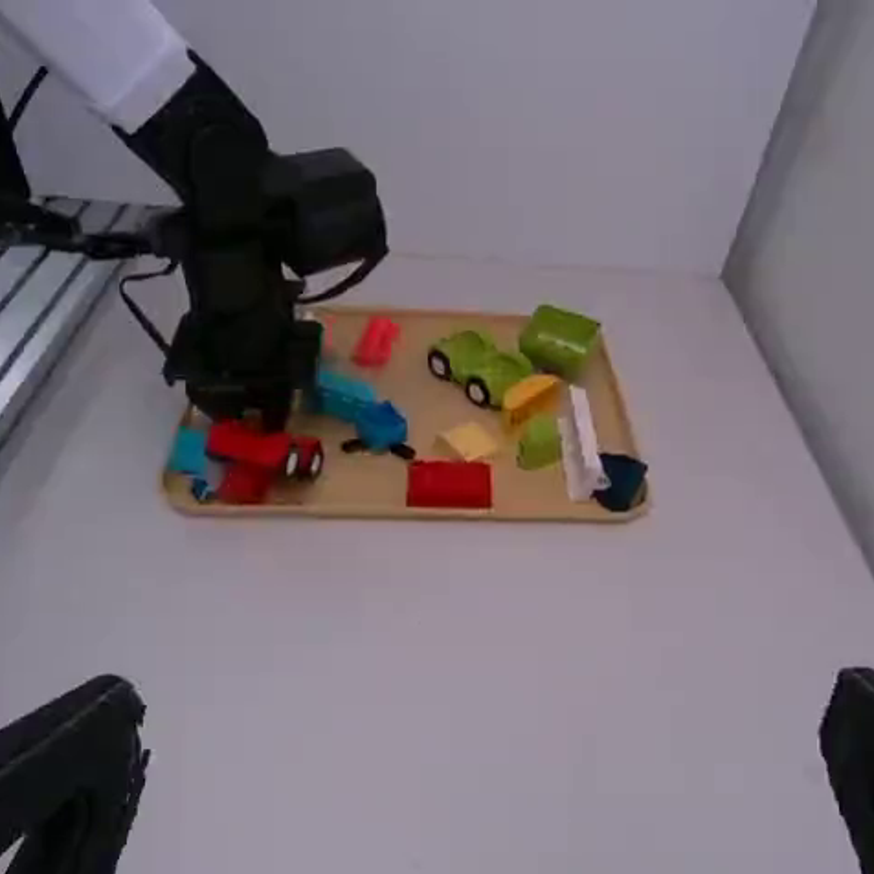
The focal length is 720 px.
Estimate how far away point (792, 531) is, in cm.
58.4
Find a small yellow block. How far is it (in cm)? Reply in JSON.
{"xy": [469, 441], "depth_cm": 58.7}
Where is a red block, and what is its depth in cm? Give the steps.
Location: (436, 485)
Edge pixels: (408, 484), (491, 484)
Size in pixels = 491 - 408 = 83 px
True size: about 6.3 cm
Depth = focal length * true size / size in pixels = 720 * 6.3 / 83 = 54.7 cm
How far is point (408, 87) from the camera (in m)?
0.712
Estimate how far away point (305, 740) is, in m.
0.421
